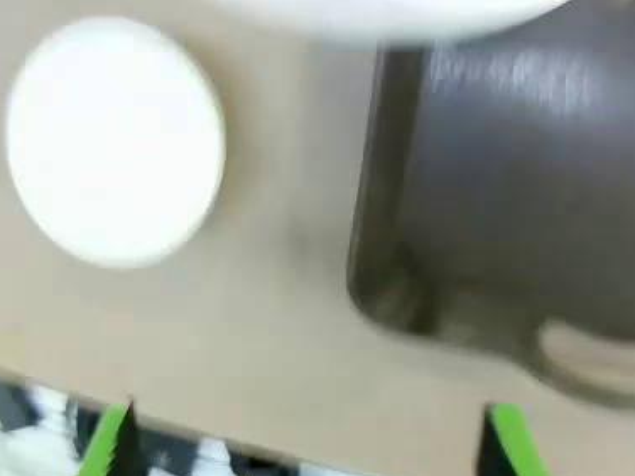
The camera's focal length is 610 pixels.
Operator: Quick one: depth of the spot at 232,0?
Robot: The z-distance from the camera to the spot at 232,0 is 28.7 cm.
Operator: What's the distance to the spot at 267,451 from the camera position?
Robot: The spot at 267,451 sits 36.9 cm from the camera.
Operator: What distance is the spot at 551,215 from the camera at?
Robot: The camera sees the spot at 551,215 at a depth of 28.4 cm.
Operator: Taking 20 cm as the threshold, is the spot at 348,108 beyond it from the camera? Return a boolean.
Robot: true
